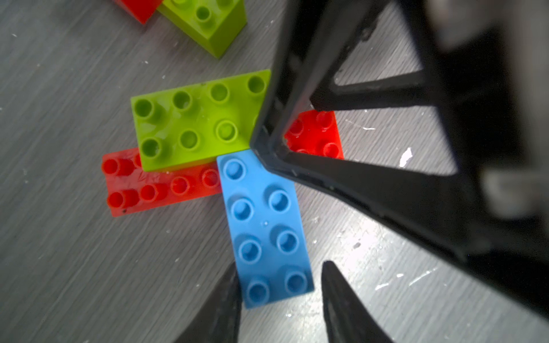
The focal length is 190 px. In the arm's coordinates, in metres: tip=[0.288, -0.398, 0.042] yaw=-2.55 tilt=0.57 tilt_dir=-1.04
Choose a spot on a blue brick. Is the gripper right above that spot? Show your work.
Blue brick: pixel (269, 245)
Where the gripper would land: (279, 273)
Gap right in the image ~ -0.004 m
Gap up in the image ~ 0.017 m
Image right, in the arm's axes = (cos(yaw), sin(yaw)) = (cos(-2.55), sin(-2.55)) = (-0.830, -0.558)
Image up, in the arm's axes = (-sin(yaw), cos(yaw)) = (0.558, -0.830)
Move = gap right * image right + gap up * image up = -0.004 * (-0.830, -0.558) + 0.017 * (0.558, -0.830) = (0.013, -0.012) m
Target = tip + move = (0.288, -0.398) + (0.013, -0.012) = (0.301, -0.410) m
Length of the move = sqrt(0.013**2 + (-0.012)**2) = 0.018 m
Lined up (within 0.02 m)? 0.018 < 0.02, so yes
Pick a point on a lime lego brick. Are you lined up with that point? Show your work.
Lime lego brick: pixel (195, 122)
Where the gripper would land: (279, 273)
Gap right in the image ~ -0.037 m
Gap up in the image ~ 0.067 m
Image right, in the arm's axes = (cos(yaw), sin(yaw)) = (cos(-2.55), sin(-2.55)) = (-0.830, -0.558)
Image up, in the arm's axes = (-sin(yaw), cos(yaw)) = (0.558, -0.830)
Move = gap right * image right + gap up * image up = -0.037 * (-0.830, -0.558) + 0.067 * (0.558, -0.830) = (0.068, -0.035) m
Target = tip + move = (0.288, -0.398) + (0.068, -0.035) = (0.356, -0.433) m
Length of the move = sqrt(0.068**2 + (-0.035)**2) = 0.076 m
Lined up (within 0.02 m)? 0.076 >= 0.02, so no
